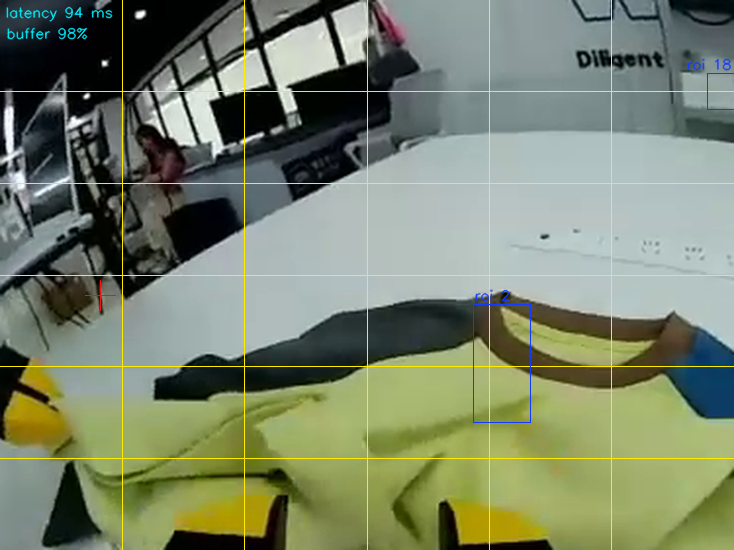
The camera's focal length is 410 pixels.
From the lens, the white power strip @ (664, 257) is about 28.1 centimetres away.
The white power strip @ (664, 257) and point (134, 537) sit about 41.2 centimetres from each other.
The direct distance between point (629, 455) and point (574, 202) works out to 35.0 centimetres.
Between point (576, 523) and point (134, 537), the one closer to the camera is point (576, 523).
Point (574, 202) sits 42.8 centimetres from the camera.
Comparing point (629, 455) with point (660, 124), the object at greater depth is point (660, 124).
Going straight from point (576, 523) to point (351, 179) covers 74.0 centimetres.
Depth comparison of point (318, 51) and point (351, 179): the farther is point (318, 51).
